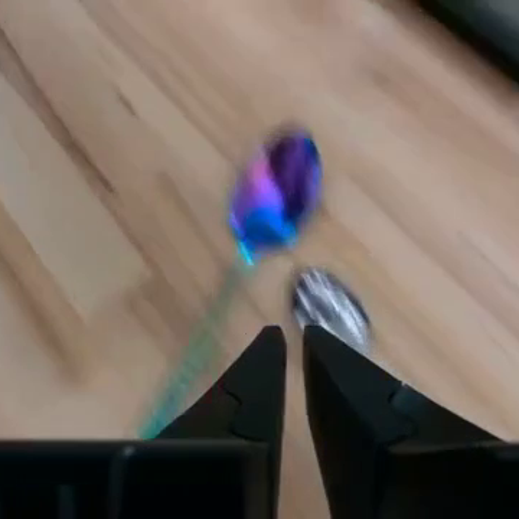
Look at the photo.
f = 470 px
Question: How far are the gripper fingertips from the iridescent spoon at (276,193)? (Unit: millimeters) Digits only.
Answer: 135

